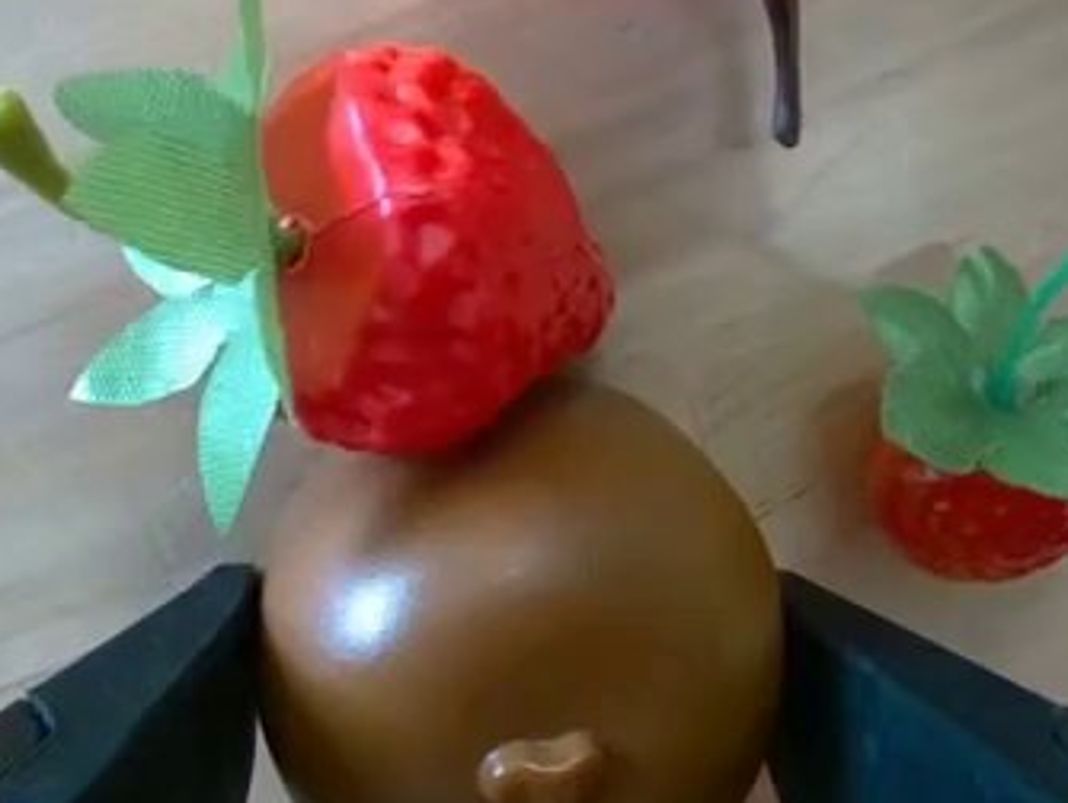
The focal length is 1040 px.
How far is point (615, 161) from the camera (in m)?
0.096
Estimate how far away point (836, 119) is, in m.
0.096
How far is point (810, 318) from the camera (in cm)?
10.1
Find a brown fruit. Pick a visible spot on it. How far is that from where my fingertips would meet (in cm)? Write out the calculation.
Where the fingertips would meet: at (498, 627), depth ≈ 11.0 cm
Brown fruit: at (522, 647), depth ≈ 7.9 cm
Forward = object depth - fingertip depth = 7.9 - 11.0 = -3.1 cm
Right of the fingertips ≈ -0.1 cm
Down from the fingertips ≈ -0.4 cm
Distance = √(forward² + right² + down²) = √((-3.1)² + (-0.1)² + (-0.4)²) = 3.1 cm
